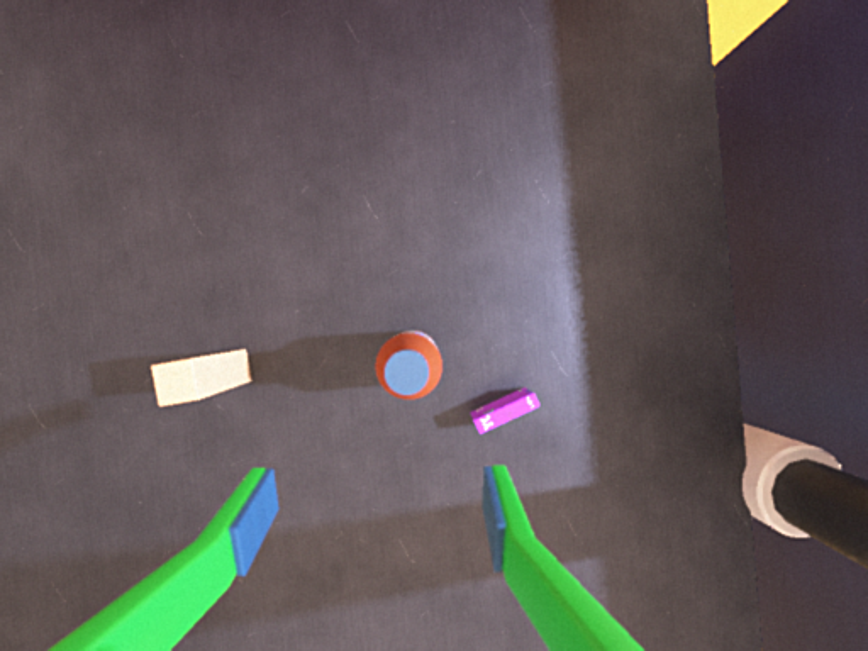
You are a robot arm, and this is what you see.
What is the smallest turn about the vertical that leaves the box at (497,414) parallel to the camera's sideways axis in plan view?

25°.

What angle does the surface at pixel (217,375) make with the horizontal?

90°.

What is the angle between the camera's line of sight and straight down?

2°.

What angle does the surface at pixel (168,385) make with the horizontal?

0°.

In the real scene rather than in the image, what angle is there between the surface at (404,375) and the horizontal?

0°.

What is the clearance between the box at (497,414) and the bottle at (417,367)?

54 millimetres.

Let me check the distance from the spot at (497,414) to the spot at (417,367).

123 millimetres.

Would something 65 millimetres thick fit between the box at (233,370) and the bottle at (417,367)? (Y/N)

Y.

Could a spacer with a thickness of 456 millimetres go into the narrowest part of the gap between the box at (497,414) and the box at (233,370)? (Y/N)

N.

